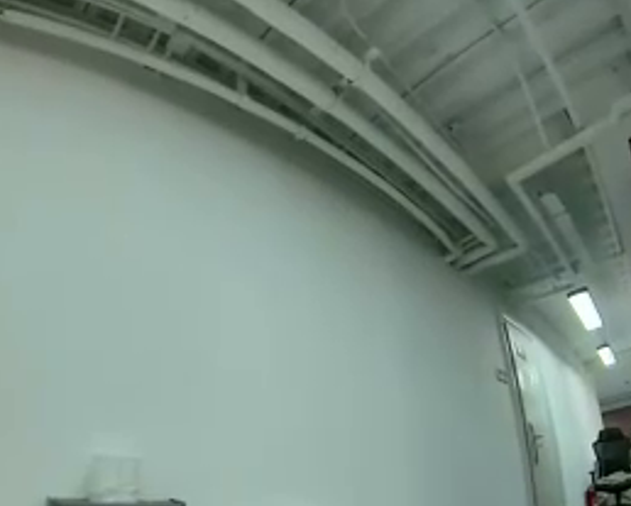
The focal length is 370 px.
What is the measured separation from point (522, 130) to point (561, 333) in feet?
11.795

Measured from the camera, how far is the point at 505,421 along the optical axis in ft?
7.659

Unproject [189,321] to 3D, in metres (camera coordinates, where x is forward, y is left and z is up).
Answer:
(1.084, 0.384, -0.194)

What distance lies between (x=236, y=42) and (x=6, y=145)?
862 mm

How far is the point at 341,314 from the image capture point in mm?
1589

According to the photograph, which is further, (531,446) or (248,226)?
(531,446)

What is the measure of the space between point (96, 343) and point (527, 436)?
3.027m

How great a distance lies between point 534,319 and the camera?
3.935 metres

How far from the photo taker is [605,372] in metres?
4.494

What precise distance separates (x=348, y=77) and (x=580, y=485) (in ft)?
15.698

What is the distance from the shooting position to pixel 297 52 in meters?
1.647

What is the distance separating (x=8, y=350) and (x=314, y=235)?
1281 millimetres

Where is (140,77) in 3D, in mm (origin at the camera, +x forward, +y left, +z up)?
(1512, 704, 774)

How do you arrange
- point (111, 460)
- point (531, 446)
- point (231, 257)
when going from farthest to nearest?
point (531, 446) → point (231, 257) → point (111, 460)

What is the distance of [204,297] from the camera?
116.9cm

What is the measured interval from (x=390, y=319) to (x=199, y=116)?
128.3 cm

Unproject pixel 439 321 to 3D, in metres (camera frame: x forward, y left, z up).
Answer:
(2.212, -0.764, -0.393)

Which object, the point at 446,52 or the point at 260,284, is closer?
the point at 260,284

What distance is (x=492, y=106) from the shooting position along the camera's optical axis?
7.024ft

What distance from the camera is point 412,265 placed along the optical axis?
2.281 m

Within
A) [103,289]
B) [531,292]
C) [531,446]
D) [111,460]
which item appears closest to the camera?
[111,460]

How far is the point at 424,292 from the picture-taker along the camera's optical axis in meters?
2.240

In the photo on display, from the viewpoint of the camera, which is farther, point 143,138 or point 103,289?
point 143,138
